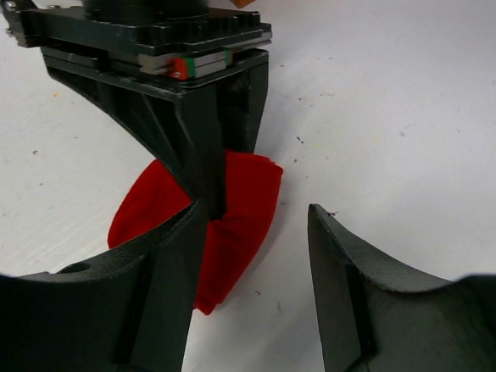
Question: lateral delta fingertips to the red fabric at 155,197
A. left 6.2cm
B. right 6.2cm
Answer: A.

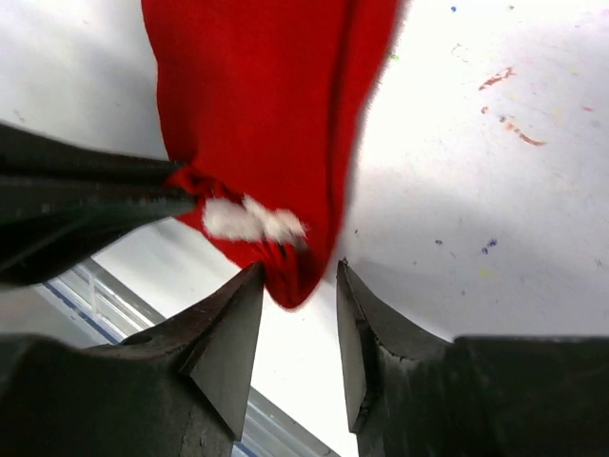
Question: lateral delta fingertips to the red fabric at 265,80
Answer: Left 1.0cm

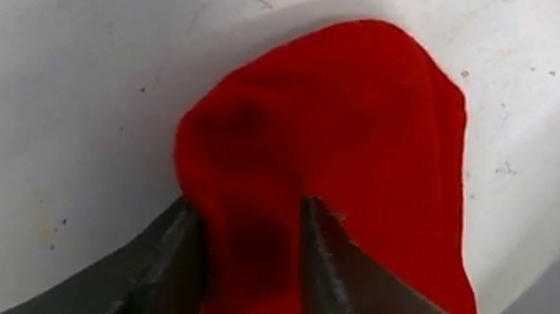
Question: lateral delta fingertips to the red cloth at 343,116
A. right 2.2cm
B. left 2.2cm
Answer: A.

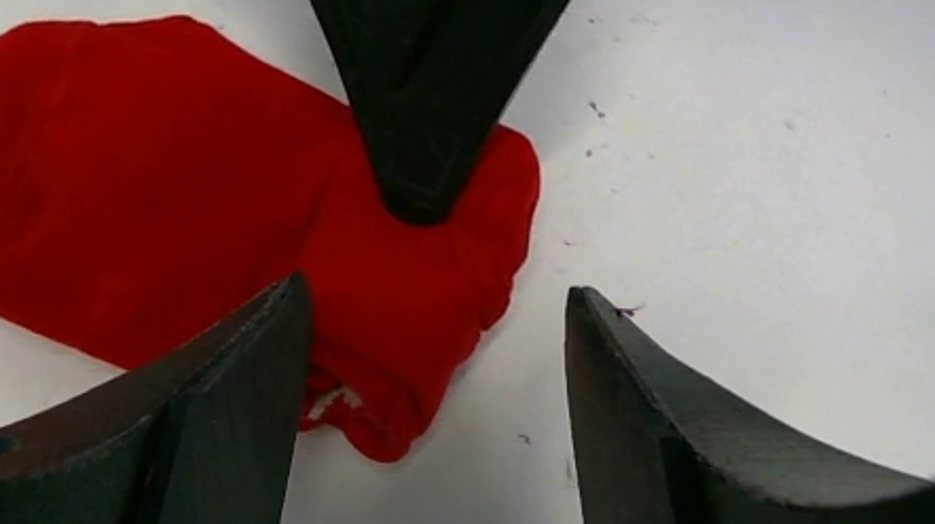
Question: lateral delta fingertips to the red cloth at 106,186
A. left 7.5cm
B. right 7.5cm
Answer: A.

